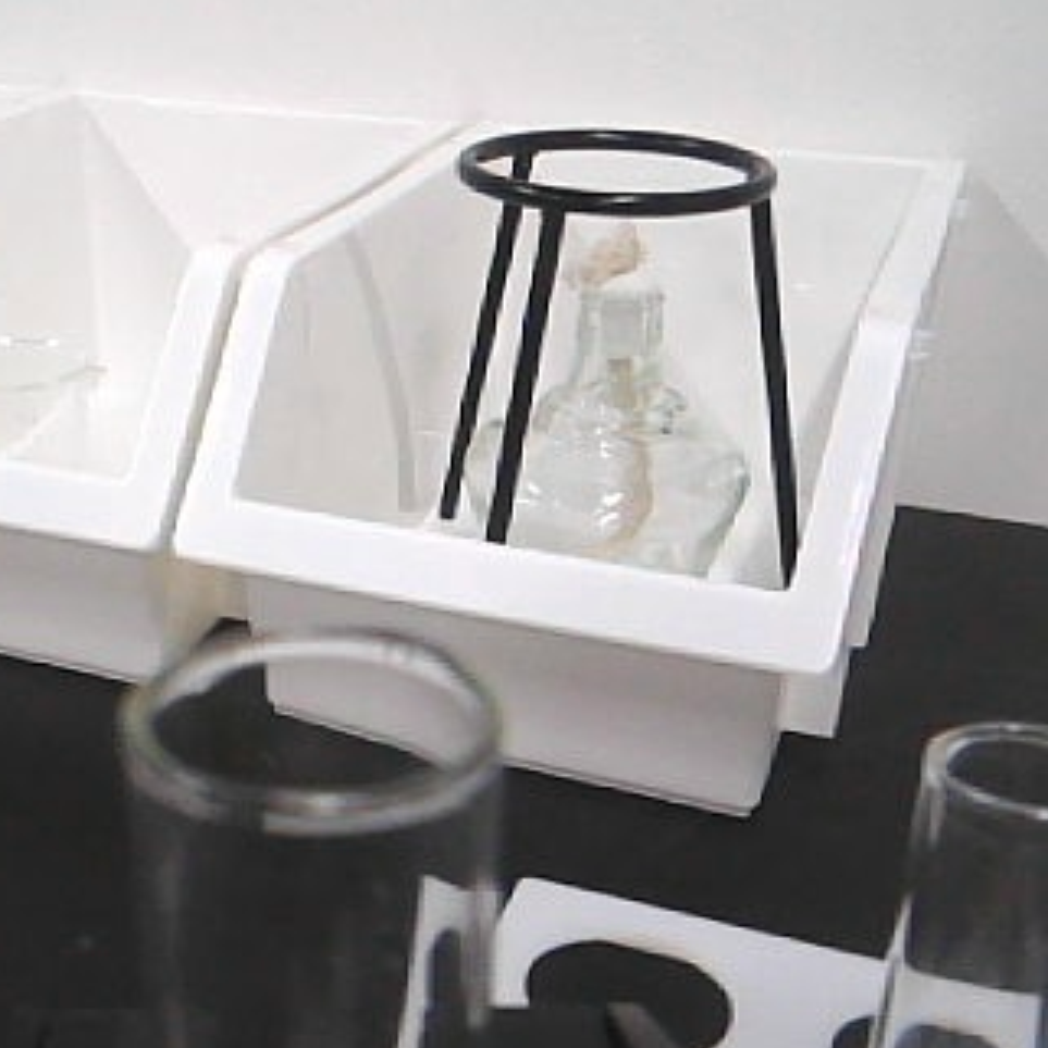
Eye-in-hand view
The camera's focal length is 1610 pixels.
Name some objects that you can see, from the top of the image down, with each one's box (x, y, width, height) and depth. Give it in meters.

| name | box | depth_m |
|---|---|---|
| black ring stand | [441, 131, 359, 453] | 0.454 |
| white plastic bin | [173, 147, 787, 666] | 0.438 |
| clear glass flask | [464, 271, 287, 304] | 0.445 |

